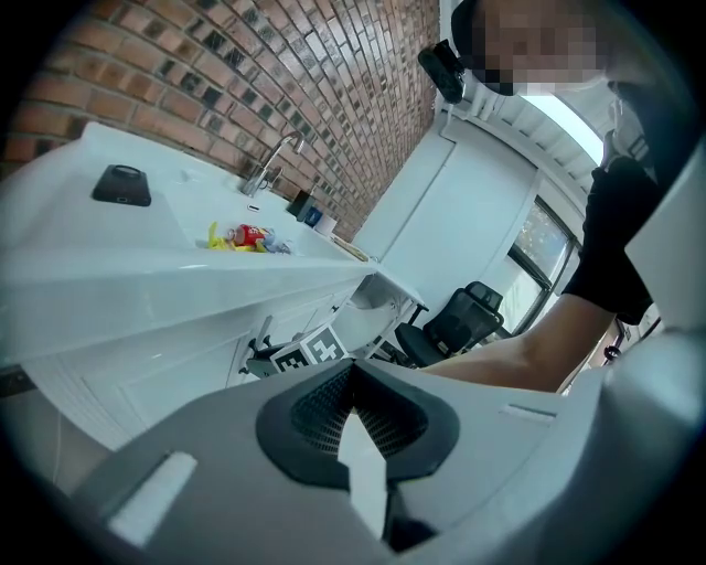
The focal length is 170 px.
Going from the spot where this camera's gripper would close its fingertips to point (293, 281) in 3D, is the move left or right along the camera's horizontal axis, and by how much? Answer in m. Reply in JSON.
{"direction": "left", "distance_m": 0.083}

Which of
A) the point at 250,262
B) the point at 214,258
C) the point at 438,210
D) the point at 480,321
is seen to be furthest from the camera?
the point at 438,210

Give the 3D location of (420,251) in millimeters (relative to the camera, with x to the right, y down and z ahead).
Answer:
(690, -309, 1614)

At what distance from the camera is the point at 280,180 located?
61.3 cm

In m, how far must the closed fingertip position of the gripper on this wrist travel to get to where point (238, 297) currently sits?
0.118

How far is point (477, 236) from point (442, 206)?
460 mm

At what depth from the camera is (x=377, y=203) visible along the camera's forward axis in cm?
170.3

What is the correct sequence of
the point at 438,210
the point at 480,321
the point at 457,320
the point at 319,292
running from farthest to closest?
the point at 438,210 > the point at 457,320 > the point at 480,321 > the point at 319,292

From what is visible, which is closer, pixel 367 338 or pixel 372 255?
pixel 367 338

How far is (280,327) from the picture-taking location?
1.188 feet

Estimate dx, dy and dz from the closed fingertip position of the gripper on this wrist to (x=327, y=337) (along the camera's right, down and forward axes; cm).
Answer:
(-4.7, 3.0, 13.1)

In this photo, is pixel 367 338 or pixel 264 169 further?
pixel 367 338

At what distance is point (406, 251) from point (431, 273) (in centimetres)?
34.3

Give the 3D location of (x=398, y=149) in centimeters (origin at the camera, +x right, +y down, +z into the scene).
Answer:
(41.2, -118.8, 124.5)

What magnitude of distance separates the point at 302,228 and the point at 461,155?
6.274 ft

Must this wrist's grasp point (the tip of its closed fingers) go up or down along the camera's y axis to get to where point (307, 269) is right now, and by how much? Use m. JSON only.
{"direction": "up", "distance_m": 0.069}

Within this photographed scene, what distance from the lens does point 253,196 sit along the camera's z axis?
490 millimetres

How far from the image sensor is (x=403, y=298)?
52.17 inches

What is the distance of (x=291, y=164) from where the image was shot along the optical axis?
601 millimetres

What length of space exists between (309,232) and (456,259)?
1456 mm

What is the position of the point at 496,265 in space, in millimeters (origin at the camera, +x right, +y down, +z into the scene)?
(1461, -163, 1385)

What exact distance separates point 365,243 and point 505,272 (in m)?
1.769

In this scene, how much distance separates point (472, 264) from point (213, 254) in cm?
189.3

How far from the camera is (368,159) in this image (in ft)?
3.349

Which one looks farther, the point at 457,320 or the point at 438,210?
the point at 438,210

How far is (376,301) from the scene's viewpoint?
1374mm

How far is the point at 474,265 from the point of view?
1.458 m
